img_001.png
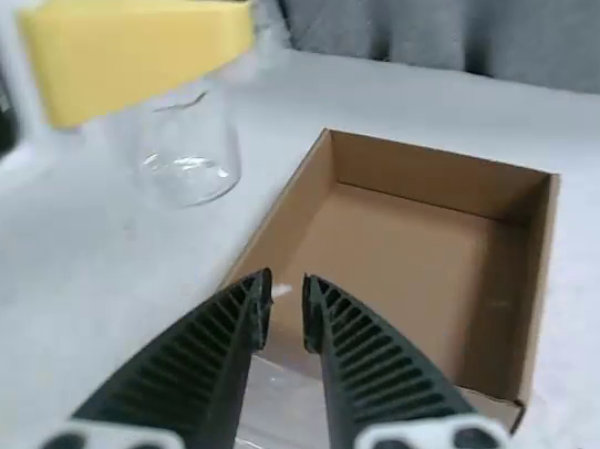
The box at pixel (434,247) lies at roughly 34.1 centimeters from the camera.
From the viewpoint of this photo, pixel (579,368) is 28.1 centimeters away.
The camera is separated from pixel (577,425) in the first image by 26.3 centimeters.
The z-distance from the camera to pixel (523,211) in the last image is 33.1 centimeters.
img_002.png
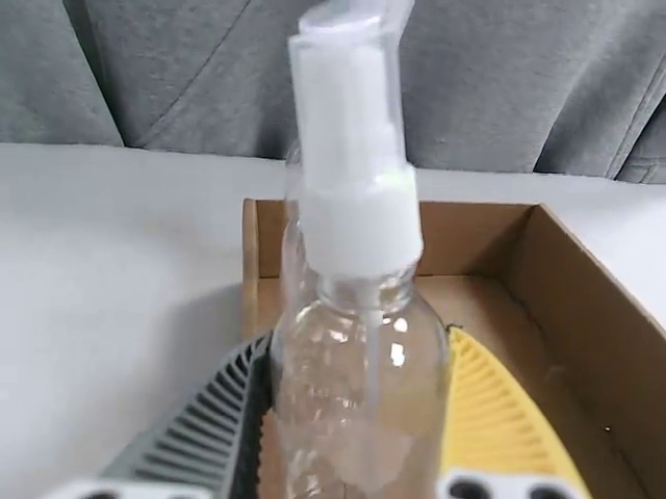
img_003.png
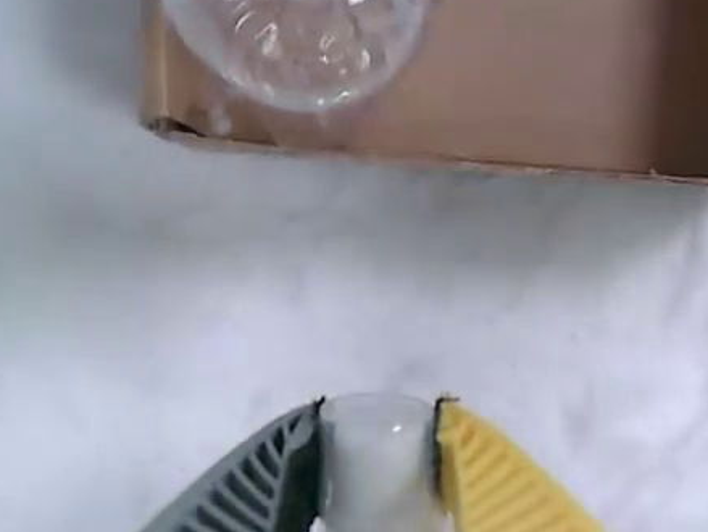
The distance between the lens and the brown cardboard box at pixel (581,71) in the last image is 19.1 centimeters.
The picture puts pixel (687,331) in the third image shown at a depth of 19.7 centimeters.
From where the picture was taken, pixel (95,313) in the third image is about 18.9 centimeters away.
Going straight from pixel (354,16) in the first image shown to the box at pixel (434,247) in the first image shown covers 23.0 centimeters.
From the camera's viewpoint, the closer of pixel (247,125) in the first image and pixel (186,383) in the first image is pixel (186,383) in the first image.
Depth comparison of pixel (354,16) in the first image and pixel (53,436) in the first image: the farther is pixel (354,16) in the first image.
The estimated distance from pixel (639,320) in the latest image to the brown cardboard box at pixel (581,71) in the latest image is 6.8 centimeters.
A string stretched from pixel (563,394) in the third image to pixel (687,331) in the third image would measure 3.8 centimeters.
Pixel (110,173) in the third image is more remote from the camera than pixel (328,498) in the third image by 6.5 centimeters.
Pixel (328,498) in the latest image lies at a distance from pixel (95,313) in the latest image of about 9.7 centimeters.
